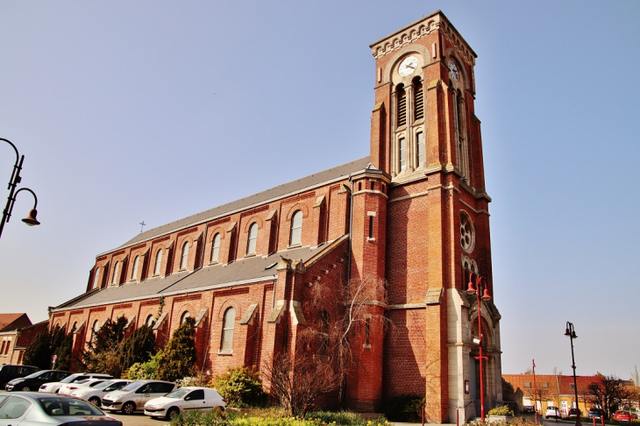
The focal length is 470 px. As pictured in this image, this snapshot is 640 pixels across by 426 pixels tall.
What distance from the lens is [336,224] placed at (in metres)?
27.2

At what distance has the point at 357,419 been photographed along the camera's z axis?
15.8 m

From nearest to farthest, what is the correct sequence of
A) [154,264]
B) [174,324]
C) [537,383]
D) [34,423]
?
[34,423] < [174,324] < [154,264] < [537,383]

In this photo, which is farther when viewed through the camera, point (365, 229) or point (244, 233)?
point (244, 233)

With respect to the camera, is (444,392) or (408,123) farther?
(408,123)

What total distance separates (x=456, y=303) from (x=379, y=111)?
13.2 meters

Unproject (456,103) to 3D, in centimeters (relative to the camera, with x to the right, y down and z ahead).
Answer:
(883, -707, 3038)

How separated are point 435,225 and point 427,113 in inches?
296

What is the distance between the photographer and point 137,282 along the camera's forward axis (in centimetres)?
4381

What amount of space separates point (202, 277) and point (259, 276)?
814 cm

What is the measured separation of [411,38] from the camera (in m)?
30.8

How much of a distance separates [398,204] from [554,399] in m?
60.2

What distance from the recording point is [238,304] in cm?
2661

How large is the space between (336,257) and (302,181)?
435 inches

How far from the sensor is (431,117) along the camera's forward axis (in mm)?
27281

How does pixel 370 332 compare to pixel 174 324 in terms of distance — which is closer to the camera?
pixel 370 332

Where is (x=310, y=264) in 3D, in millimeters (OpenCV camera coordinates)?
(-463, 2581, 23609)

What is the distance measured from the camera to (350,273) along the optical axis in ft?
82.2

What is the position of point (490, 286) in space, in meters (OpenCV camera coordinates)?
(9.95, 4.27, 27.38)

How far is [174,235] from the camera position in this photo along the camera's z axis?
1629 inches

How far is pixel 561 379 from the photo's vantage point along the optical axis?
7581cm

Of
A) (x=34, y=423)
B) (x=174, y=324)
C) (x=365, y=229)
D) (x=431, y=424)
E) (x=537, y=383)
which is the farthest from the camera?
(x=537, y=383)

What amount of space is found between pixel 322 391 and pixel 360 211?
10369mm
